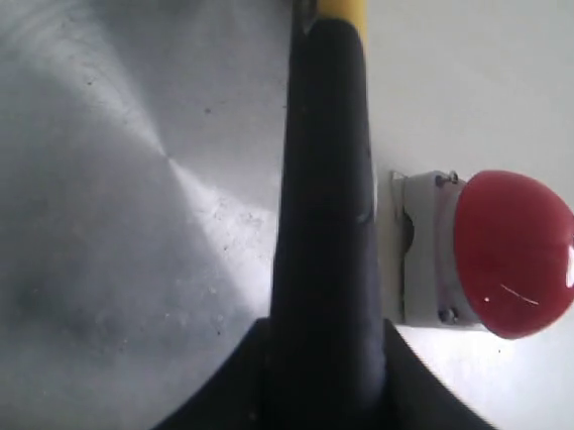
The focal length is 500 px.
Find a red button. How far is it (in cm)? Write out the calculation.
Location: (519, 237)
Edges: (519, 175), (519, 337)
Size in pixels = 337 − 175 = 162 px
Real size ≈ 8.3 cm
Distance = focal length × real size / size in pixels = 500 × 8.3 / 162 = 25.6 cm
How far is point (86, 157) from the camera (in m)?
0.167
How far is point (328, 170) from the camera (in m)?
0.091
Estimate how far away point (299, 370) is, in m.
0.077
